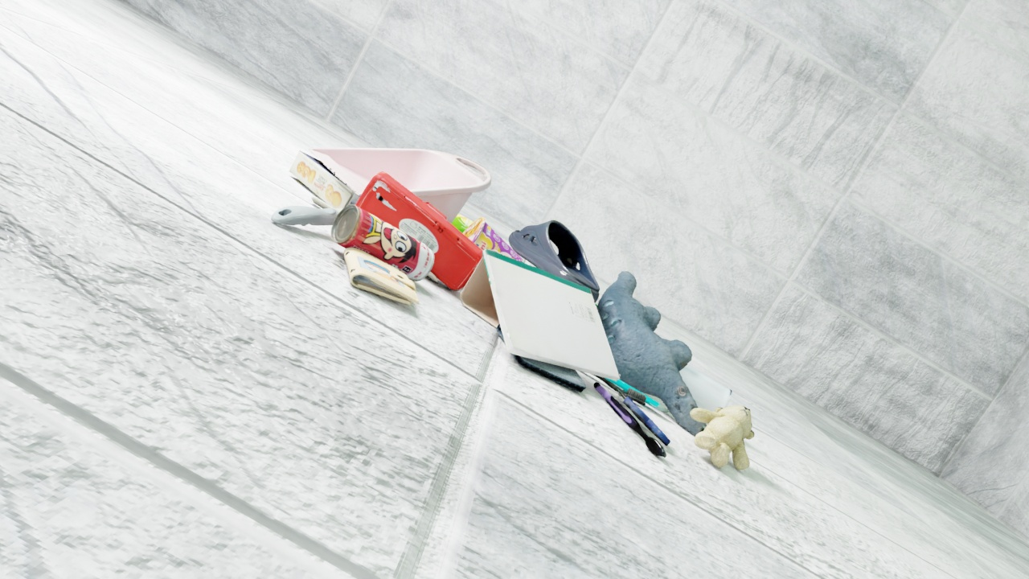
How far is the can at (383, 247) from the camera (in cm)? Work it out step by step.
Edge pixels: (335, 218), (431, 269)
True size parallel to the image plane ≈ 14.0 cm
Size in the image = √((431 - 335)² + (269 - 218)²) = 109 px
Focal length ≈ 740 px
Distance from the camera = focal length × true size / size in the image = 740 × 14.0 / 109 = 95.0 cm
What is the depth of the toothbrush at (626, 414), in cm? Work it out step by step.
Edge pixels: (597, 381), (665, 456)
True size parallel to the image plane ≈ 12.4 cm
Size in the image = √((665 - 597)² + (456 - 381)²) = 101 px
Distance from the camera = focal length × true size / size in the image = 740 × 12.4 / 101 = 90.9 cm
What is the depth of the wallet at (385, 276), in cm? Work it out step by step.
Edge pixels: (345, 262), (417, 297)
True size parallel to the image plane ≈ 9.5 cm
Size in the image = √((417 - 345)² + (297 - 262)²) = 80 px
Distance from the camera = focal length × true size / size in the image = 740 × 9.5 / 80 = 87.9 cm
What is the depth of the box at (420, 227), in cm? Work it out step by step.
Edge pixels: (369, 181), (470, 275)
True size parallel to the image plane ≈ 20.4 cm
Size in the image = √((470 - 369)² + (275 - 181)²) = 138 px
Distance from the camera = focal length × true size / size in the image = 740 × 20.4 / 138 = 109.4 cm
